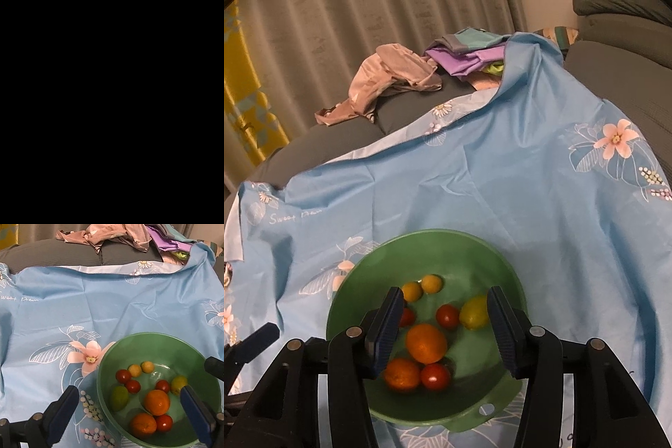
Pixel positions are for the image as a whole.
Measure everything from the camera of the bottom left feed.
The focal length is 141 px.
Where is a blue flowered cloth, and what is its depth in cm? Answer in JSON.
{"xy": [84, 308], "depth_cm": 38.6}
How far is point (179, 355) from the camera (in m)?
0.28
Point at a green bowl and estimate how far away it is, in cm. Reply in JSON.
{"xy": [154, 336], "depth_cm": 26.3}
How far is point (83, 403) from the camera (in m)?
0.19
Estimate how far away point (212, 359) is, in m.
0.14
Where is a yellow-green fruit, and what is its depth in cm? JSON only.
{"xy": [178, 383], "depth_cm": 25.1}
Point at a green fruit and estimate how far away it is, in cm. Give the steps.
Location: (119, 397)
Edges: (109, 398), (129, 398)
Apparent span = 129 - 109 = 20 px
Real span ~ 3.2 cm
Depth = focal length * real span / apparent span = 141 * 3.2 / 20 = 22.6 cm
